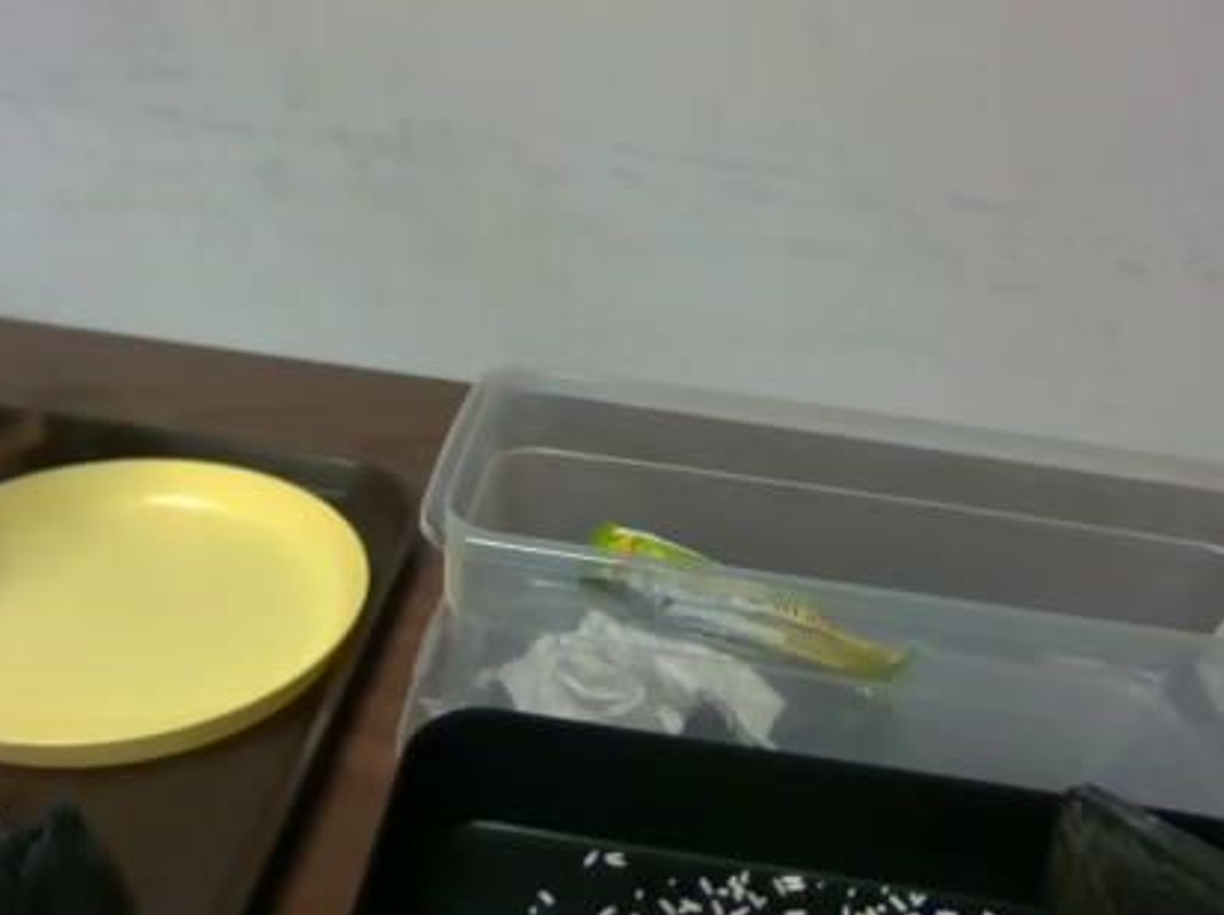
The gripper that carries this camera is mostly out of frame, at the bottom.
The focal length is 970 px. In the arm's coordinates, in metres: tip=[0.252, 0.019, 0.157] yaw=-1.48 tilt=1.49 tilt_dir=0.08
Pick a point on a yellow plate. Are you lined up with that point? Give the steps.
Yellow plate: pixel (108, 608)
Spot straight below the gripper: below the image
Gap right in the image: about -0.162 m
Gap up in the image: about 0.245 m
Image right, in the arm's axes = (cos(yaw), sin(yaw)) = (cos(-1.48), sin(-1.48)) = (0.091, -0.996)
Image up, in the arm's axes = (-sin(yaw), cos(yaw)) = (0.996, 0.091)
Move = gap right * image right + gap up * image up = -0.162 * (0.091, -0.996) + 0.245 * (0.996, 0.091) = (0.229, 0.184) m
Target = tip + move = (0.252, 0.019) + (0.229, 0.184) = (0.481, 0.203) m
Length of the move = sqrt(0.229^2 + 0.184^2) = 0.294 m
Lined up (within 0.02 m)? 0.294 >= 0.02, so no
